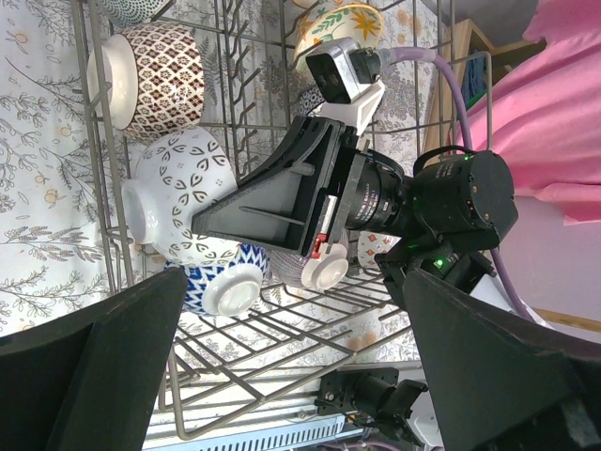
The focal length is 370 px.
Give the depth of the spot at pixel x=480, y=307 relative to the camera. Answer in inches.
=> around 4 inches
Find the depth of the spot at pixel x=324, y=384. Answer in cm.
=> around 60 centimeters
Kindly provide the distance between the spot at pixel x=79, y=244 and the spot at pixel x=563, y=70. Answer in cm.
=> around 71 centimeters
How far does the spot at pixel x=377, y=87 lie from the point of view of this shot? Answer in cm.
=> around 27 centimeters
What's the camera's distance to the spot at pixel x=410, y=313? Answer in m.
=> around 0.15 meters
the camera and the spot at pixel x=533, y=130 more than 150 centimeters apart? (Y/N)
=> N
